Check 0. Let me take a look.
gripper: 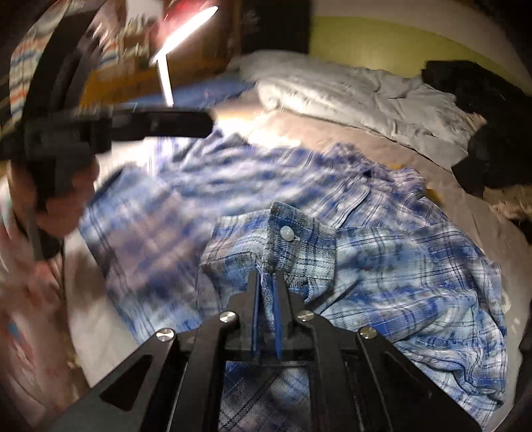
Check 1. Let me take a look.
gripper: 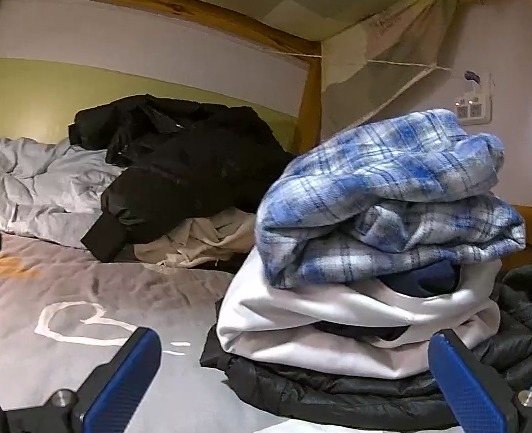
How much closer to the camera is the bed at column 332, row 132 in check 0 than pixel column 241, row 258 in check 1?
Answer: 23.4 cm.
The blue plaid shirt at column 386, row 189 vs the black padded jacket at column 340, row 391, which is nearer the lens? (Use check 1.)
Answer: The blue plaid shirt.
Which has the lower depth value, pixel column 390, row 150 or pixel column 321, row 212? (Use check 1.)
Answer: Pixel column 321, row 212.
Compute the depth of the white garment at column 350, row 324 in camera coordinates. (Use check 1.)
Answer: 19.3 cm.
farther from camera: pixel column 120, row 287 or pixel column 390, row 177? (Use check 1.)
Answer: Pixel column 120, row 287.
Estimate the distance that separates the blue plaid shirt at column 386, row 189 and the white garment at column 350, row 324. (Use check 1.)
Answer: 9.0 cm.
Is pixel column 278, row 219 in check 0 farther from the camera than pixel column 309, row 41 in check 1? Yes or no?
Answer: No.
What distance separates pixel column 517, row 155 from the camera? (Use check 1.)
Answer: 52.2 cm.
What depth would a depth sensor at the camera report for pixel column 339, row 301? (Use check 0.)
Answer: 14.6 cm.
